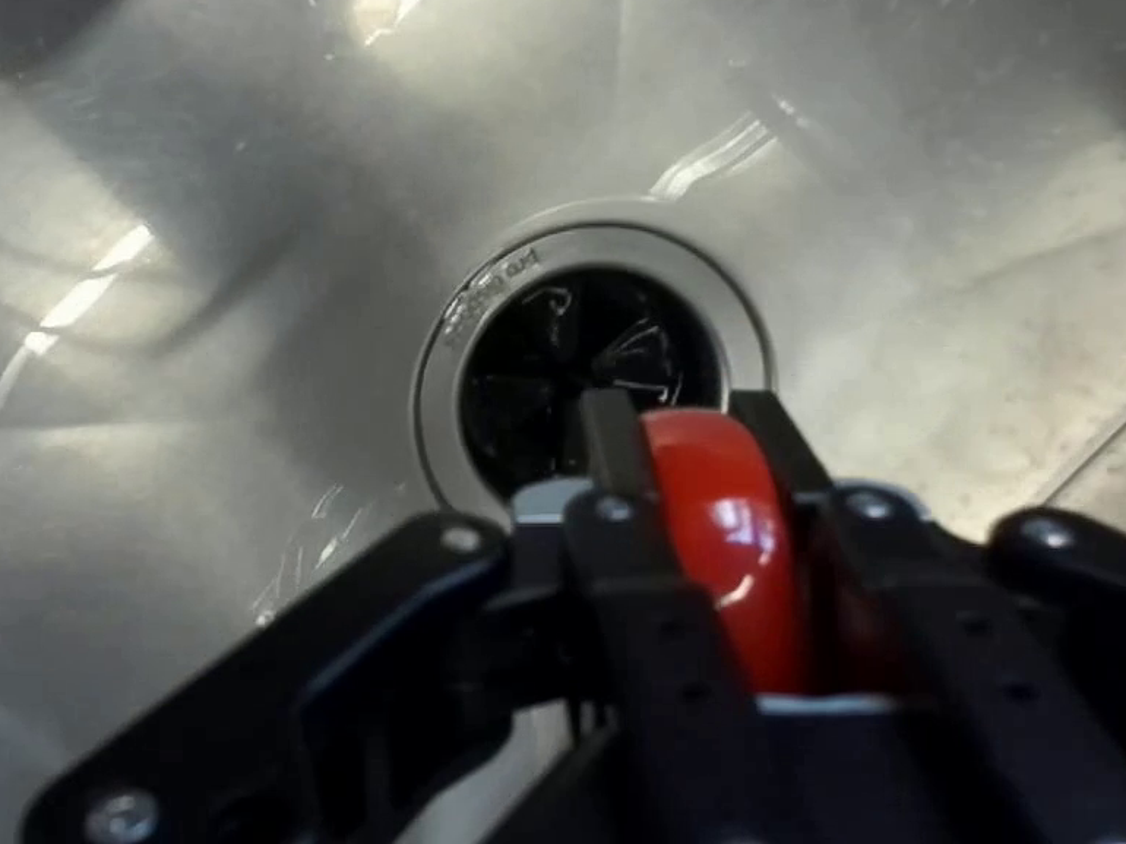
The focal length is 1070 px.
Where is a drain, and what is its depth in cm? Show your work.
Location: (600, 307)
Endpoints: (415, 417), (726, 278)
Size in the image = sqrt((726 - 415)**2 + (417 - 278)**2) = 341 px
Physical size ~ 10.9 cm
Distance from the camera = focal length * physical size / size in the image = 1070 * 10.9 / 341 = 34.2 cm
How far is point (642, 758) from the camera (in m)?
0.080
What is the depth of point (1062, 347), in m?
0.370
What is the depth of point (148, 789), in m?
0.084
